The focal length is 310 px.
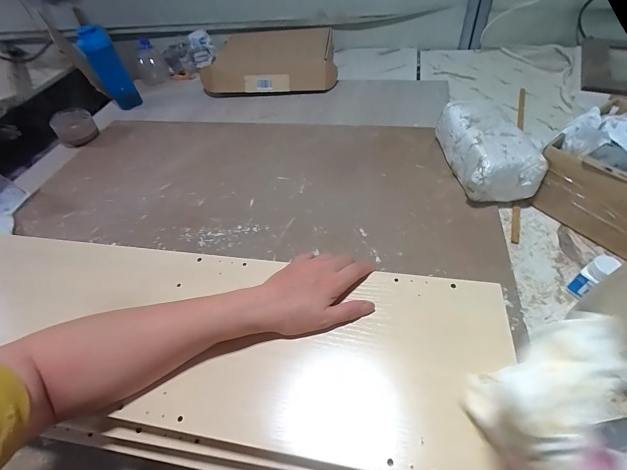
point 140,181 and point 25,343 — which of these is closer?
point 25,343

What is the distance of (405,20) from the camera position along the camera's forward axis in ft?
3.680

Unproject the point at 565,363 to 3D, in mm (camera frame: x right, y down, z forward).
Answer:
(166, 85, 203)

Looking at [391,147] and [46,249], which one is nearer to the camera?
[46,249]

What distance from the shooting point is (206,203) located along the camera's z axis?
721 millimetres

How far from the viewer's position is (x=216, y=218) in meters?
0.674

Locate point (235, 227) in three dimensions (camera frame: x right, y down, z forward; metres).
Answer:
(-0.161, -0.015, 0.653)

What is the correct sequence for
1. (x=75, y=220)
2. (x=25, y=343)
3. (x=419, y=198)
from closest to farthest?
(x=25, y=343) → (x=419, y=198) → (x=75, y=220)

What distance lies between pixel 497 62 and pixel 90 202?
49.65 inches

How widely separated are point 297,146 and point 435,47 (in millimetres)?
754

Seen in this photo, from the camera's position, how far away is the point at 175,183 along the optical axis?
790 millimetres

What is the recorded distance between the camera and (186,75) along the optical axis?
125.1 cm

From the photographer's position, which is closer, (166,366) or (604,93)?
(166,366)

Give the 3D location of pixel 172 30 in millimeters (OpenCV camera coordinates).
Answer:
(-626, -916, 1427)

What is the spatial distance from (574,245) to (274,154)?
69.6 cm

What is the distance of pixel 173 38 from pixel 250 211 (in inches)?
52.69

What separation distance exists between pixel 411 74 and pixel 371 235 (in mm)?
732

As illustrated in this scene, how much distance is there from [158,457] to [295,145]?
71.2 centimetres

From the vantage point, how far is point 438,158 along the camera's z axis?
0.730 m

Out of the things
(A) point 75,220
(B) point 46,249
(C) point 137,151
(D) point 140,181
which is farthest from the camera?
(C) point 137,151

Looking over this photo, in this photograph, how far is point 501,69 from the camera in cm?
98.2

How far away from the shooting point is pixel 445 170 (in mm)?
703

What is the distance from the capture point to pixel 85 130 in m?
0.975
